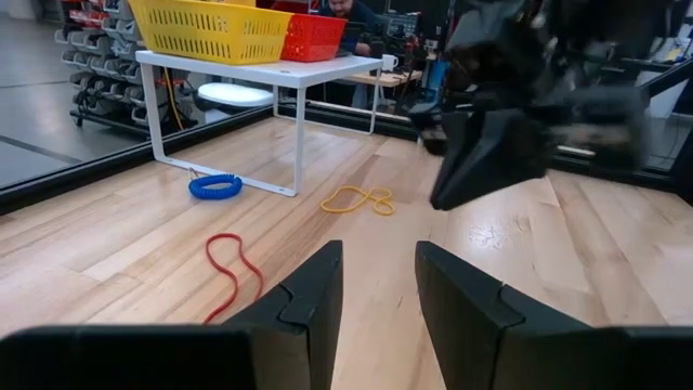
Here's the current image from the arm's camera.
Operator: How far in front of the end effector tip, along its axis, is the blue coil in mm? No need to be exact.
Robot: About 267 mm.
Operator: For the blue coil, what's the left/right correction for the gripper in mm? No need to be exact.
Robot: 166 mm to the left.
